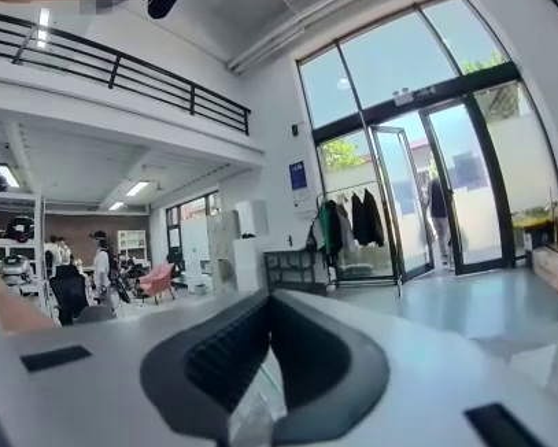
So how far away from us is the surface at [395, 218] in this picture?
The distance from the camera to the surface at [395, 218] is 2.78 m.
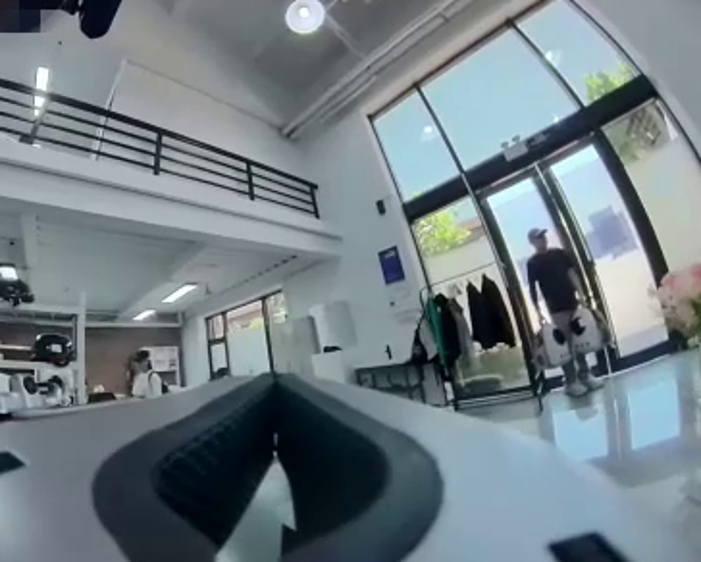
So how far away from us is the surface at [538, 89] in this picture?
The distance from the camera to the surface at [538, 89] is 2.95 m.
